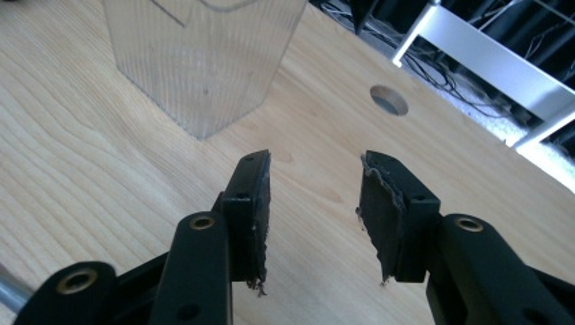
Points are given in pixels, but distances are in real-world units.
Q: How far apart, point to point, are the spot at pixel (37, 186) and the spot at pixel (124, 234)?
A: 5.7 cm
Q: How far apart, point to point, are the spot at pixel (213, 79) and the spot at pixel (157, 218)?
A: 9.0 cm
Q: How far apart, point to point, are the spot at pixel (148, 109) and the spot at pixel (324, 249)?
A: 16.6 cm
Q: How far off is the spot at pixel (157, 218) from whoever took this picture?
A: 17.7 cm
